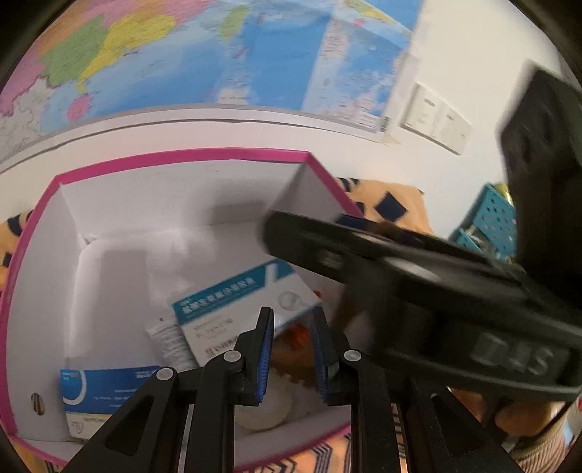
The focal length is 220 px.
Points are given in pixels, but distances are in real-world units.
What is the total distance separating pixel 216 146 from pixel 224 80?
3.26 inches

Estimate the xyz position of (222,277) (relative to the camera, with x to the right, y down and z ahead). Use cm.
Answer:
(-7.3, 2.2, 22.7)

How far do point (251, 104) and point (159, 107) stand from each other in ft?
0.346

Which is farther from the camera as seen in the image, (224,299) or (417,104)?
(417,104)

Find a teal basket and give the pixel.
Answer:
[487,218]

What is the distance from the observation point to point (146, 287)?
19.3 cm

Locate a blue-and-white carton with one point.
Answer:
(106, 393)

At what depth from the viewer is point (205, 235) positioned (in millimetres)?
254

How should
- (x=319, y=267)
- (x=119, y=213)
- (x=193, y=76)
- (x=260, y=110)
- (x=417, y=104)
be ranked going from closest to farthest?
(x=319, y=267), (x=193, y=76), (x=119, y=213), (x=260, y=110), (x=417, y=104)

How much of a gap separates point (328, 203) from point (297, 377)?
166 millimetres

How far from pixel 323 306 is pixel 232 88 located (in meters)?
0.262

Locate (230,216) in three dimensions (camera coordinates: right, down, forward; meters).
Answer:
(-0.076, -0.050, 0.268)

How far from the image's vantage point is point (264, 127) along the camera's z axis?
240 mm

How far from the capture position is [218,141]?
0.758ft

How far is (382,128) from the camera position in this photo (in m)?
0.292

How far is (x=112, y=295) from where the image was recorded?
174 millimetres

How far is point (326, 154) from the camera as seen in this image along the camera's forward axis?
30.0 centimetres

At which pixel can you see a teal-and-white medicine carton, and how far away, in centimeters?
(236, 302), 18.3 centimeters

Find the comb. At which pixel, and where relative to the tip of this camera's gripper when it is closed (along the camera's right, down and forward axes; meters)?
(291, 364), offset (0.000, 0.060, 0.051)

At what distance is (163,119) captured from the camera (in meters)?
0.181

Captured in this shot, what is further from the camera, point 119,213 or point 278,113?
point 278,113
